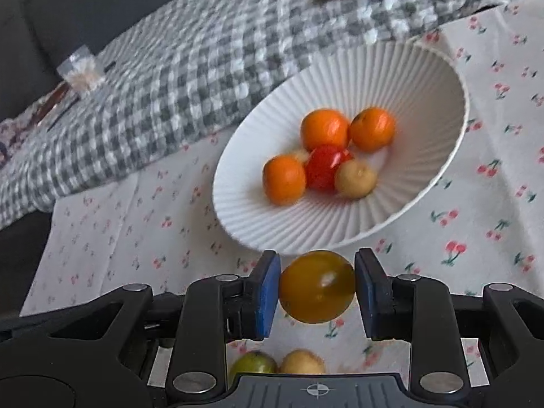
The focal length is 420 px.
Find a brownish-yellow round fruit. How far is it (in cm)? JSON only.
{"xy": [316, 289], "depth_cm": 12.7}
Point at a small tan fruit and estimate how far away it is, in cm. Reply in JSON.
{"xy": [354, 181], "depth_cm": 28.5}
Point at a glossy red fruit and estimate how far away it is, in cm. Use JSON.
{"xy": [325, 158], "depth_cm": 31.0}
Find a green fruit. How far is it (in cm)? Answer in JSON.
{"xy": [254, 362], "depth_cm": 23.5}
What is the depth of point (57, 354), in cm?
5.7
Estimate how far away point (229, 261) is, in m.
0.330
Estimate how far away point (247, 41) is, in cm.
48.2
